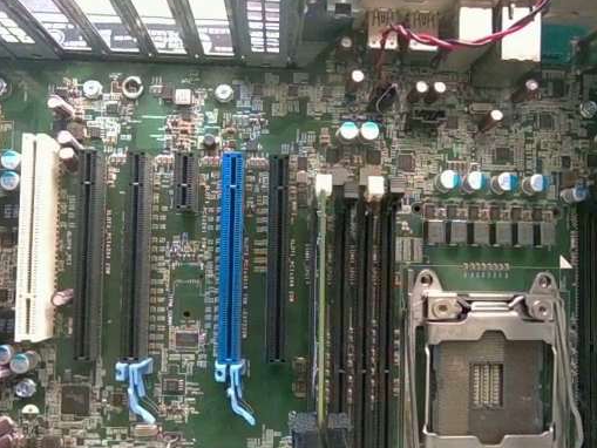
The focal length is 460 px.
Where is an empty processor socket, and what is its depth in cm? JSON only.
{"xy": [486, 374], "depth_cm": 20.9}
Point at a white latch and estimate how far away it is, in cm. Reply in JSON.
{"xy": [324, 183], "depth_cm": 19.3}
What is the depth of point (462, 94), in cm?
21.6
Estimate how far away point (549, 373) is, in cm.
21.1
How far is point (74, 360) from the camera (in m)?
0.202
